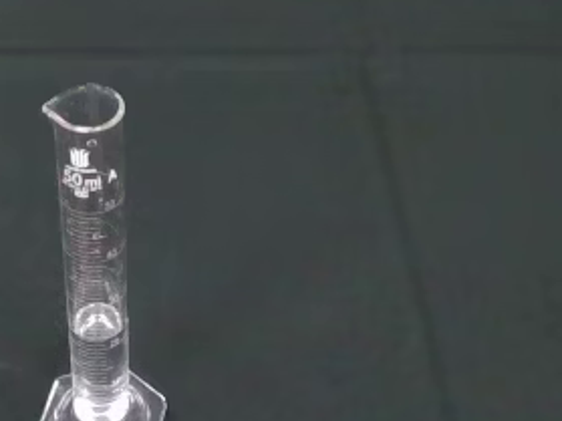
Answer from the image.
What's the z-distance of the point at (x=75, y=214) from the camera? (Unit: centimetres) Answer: 47.4 centimetres
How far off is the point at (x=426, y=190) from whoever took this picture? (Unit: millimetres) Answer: 717 millimetres
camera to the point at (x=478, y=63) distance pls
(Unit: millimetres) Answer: 805 millimetres
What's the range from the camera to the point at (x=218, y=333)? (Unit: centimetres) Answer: 63.3 centimetres
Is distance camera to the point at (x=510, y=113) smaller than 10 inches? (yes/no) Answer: no
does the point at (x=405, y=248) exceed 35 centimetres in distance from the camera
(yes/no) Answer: yes
